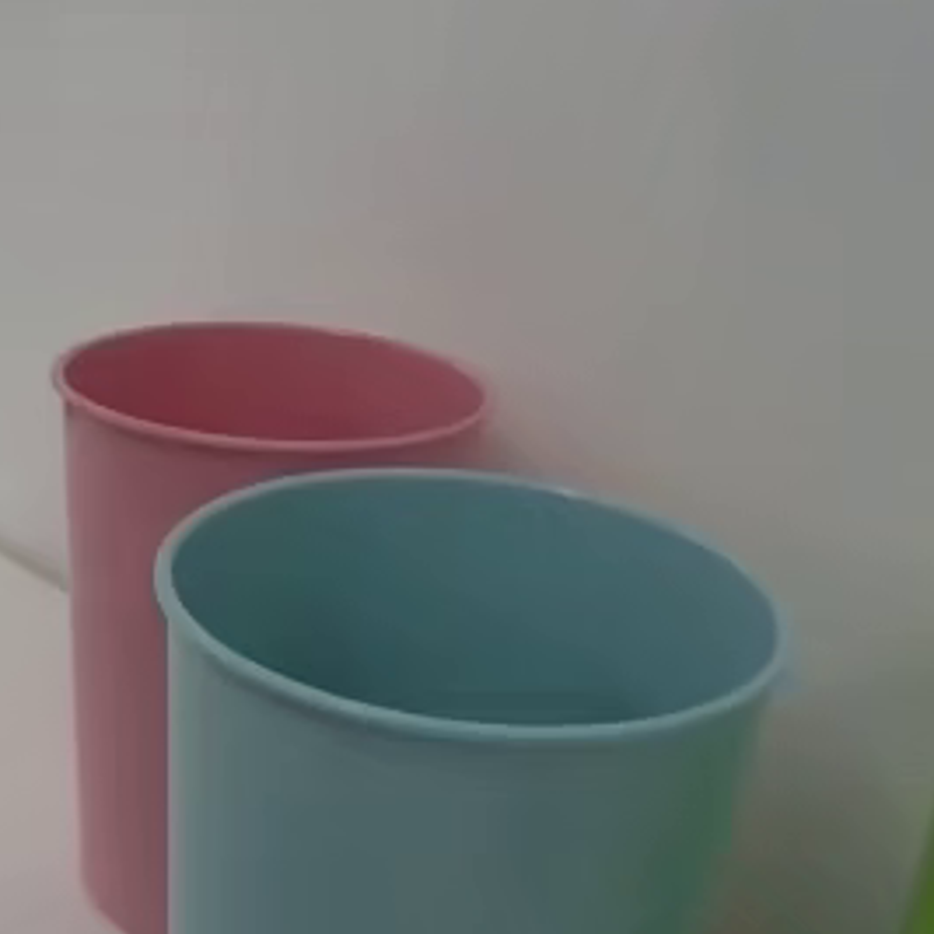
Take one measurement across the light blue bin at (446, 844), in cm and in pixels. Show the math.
Actual size: about 13.7 cm
Opposite edges: (173, 928), (694, 928)
Size in pixels = 694 - 173 = 521 px
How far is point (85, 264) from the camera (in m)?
0.742
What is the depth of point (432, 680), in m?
0.441
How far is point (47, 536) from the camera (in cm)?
84.5
